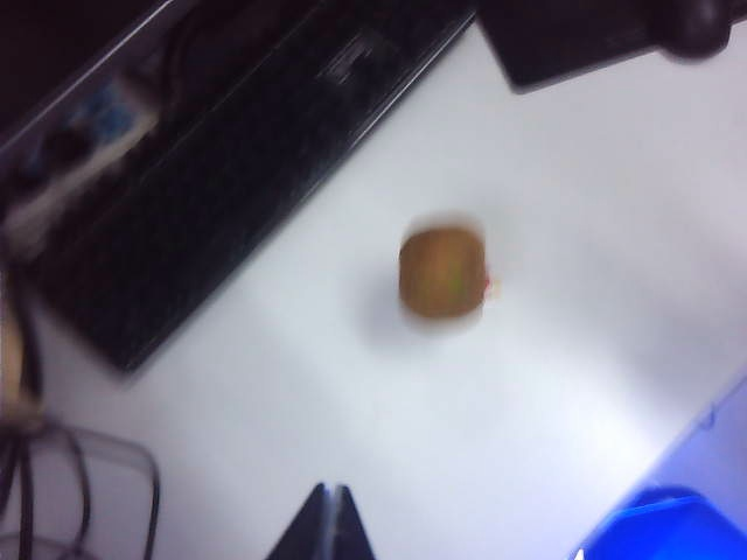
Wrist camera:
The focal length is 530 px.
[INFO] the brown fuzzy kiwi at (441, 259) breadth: 0.054 metres.
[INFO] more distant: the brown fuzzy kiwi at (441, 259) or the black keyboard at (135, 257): The black keyboard.
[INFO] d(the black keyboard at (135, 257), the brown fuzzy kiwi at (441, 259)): 0.240 metres.
